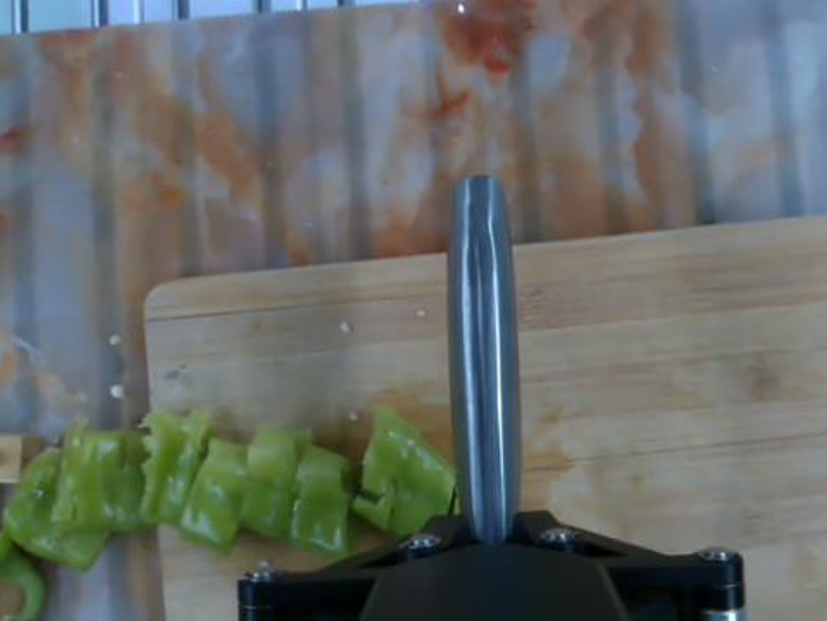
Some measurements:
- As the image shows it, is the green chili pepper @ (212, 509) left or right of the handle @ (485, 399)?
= left
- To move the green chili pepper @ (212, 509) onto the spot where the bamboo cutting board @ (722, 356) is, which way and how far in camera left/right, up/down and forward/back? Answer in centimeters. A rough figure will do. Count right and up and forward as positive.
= (22, 6, 2)
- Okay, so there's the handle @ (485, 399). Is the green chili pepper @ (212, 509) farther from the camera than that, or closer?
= farther
